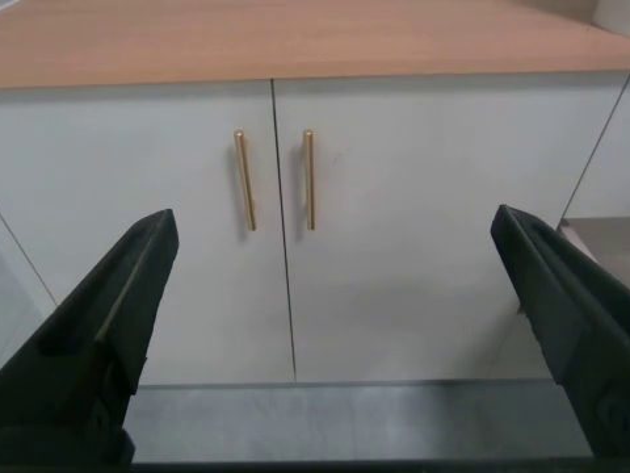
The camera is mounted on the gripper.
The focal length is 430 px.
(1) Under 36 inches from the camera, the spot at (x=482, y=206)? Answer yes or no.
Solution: Yes
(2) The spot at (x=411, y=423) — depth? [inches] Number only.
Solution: 34.7
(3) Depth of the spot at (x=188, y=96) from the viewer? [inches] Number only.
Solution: 17.5
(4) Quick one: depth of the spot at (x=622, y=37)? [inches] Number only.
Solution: 18.9
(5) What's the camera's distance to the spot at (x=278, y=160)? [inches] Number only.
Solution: 19.9
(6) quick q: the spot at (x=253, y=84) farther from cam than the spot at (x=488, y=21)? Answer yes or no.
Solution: No
